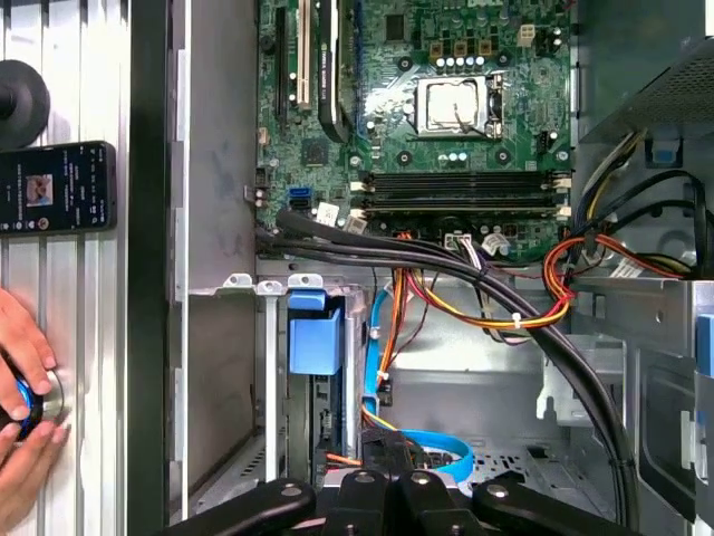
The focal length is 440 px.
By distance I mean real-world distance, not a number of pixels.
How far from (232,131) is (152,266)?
0.15 meters

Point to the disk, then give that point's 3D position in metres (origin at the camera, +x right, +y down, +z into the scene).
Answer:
(315, 334), at (-0.020, 0.029, 0.209)

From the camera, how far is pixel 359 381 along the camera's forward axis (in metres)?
0.24

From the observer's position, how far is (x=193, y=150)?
26.0cm

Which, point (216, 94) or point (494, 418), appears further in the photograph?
point (494, 418)

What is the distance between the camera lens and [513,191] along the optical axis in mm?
330

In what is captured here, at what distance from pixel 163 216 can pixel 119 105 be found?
25.9 cm

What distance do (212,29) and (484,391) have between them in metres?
0.32

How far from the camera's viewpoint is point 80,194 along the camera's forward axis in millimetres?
384

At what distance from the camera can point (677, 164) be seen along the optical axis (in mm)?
326

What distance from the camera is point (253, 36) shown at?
35.7cm

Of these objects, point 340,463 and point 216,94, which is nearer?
point 340,463

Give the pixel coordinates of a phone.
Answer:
[56,188]

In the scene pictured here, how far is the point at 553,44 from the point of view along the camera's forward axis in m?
0.33

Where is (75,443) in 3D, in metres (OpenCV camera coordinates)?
(-0.258, 0.156, 0.399)

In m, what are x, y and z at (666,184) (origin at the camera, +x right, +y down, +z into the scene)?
(0.232, -0.067, 0.328)

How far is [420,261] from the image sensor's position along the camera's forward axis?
0.28 m

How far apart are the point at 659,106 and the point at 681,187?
0.09 meters

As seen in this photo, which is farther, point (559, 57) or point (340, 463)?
point (559, 57)
